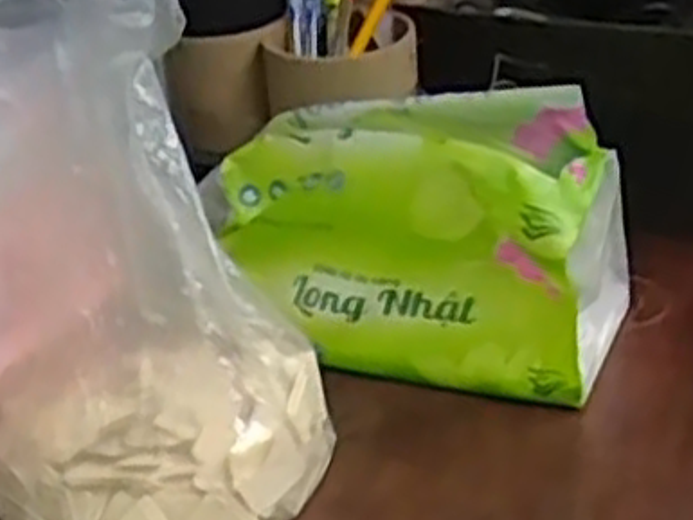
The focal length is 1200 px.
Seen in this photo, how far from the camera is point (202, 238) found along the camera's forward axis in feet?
1.524

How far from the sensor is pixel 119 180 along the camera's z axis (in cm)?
45.8

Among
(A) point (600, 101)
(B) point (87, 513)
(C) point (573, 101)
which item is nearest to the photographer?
(B) point (87, 513)

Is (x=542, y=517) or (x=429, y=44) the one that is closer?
(x=542, y=517)

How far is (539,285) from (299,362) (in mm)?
109

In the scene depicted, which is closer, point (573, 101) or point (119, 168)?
point (119, 168)

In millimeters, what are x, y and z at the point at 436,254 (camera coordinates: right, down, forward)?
(40, -2, 531)

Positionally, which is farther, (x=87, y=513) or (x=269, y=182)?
(x=269, y=182)

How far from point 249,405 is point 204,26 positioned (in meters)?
0.275

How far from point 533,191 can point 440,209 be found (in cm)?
4.1

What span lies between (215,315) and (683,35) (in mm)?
280

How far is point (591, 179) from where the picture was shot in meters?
0.529

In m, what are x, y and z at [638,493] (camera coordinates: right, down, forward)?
(0.117, 0.094, 0.482)

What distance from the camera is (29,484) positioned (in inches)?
18.05

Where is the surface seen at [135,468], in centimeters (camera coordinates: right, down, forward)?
(-7.8, 7.8, 44.6)

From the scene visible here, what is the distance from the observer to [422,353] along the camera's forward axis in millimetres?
544

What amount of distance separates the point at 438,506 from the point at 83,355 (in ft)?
0.524

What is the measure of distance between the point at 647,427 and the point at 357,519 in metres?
0.133

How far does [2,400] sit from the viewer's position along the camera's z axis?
49.9 cm

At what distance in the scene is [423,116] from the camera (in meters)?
0.549

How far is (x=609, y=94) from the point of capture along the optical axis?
612 mm

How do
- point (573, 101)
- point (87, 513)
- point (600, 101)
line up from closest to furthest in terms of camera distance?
point (87, 513) → point (573, 101) → point (600, 101)

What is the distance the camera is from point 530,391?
20.85 inches
